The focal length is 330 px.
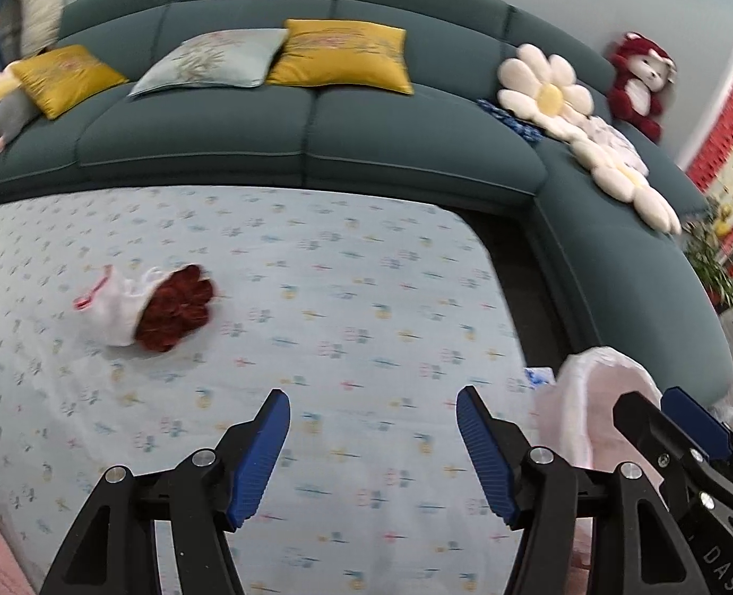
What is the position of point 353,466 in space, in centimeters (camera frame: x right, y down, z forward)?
(-1.1, 13.6, 23.8)

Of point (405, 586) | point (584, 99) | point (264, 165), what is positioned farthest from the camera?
point (584, 99)

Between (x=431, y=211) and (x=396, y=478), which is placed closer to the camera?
(x=396, y=478)

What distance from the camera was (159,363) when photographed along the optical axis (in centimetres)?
25.3

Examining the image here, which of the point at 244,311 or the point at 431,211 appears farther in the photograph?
the point at 431,211

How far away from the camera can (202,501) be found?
0.186ft

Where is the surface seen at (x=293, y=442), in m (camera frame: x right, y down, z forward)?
(-0.060, 0.116, 0.242)

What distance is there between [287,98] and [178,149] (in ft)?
1.042

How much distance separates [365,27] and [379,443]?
1.200 m

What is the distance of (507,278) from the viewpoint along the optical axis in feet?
3.494

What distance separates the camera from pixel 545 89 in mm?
1026

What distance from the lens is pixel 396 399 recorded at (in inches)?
11.05

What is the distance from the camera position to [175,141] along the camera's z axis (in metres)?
0.652

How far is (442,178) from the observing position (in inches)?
32.30

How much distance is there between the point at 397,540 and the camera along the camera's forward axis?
204 mm

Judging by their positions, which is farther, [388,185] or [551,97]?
[551,97]

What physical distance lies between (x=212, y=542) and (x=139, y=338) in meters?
0.256

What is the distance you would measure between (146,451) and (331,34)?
1139 millimetres

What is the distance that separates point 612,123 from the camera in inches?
45.26

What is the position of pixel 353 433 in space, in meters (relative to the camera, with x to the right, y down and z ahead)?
(-0.011, 0.113, 0.255)

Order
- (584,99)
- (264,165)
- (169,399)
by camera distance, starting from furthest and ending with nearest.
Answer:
(584,99) > (264,165) > (169,399)

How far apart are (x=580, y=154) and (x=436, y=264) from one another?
87.7 cm

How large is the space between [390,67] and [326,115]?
11.40 inches
